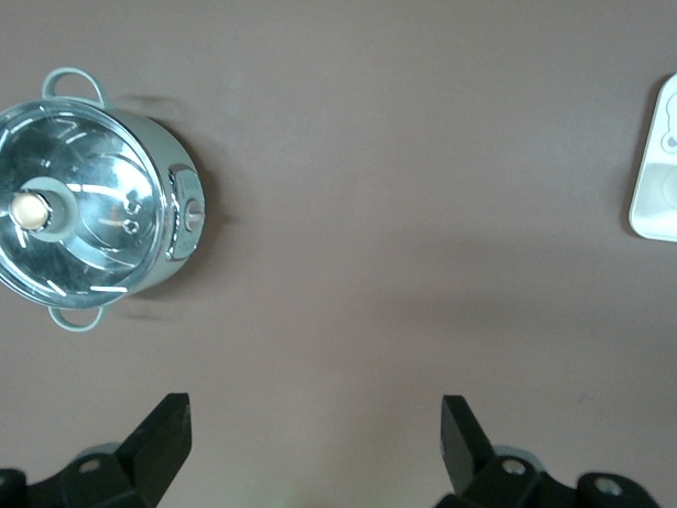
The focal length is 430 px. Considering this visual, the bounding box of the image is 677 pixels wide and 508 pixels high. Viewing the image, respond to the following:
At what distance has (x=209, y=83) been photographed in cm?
59.2

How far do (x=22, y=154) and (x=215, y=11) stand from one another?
30.3cm

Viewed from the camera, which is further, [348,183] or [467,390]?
[467,390]

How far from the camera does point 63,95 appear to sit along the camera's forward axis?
23.65 inches

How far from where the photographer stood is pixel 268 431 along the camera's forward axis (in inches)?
26.51

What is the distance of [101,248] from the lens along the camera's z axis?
0.54 m

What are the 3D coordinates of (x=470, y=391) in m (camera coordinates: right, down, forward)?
(0.201, 0.210, 0.645)

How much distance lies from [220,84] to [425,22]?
0.29m

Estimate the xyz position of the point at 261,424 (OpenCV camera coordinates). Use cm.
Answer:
(-12.2, 27.0, 67.2)

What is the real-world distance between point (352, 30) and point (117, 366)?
61.0 cm

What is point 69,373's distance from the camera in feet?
2.21

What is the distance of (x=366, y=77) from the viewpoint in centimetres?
58.0

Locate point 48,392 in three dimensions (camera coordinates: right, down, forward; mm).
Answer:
(-465, 223, 682)

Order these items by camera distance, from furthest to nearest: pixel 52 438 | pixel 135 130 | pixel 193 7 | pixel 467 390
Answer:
pixel 52 438, pixel 467 390, pixel 193 7, pixel 135 130

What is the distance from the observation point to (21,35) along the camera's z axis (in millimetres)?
595

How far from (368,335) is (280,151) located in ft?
0.97

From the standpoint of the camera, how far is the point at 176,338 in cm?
65.6

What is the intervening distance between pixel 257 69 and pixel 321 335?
15.32 inches

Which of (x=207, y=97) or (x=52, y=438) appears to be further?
(x=52, y=438)

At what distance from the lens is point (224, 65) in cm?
58.7

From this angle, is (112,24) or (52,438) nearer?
(112,24)

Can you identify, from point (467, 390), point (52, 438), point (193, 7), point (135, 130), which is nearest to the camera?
point (135, 130)

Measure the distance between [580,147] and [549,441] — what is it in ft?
1.45
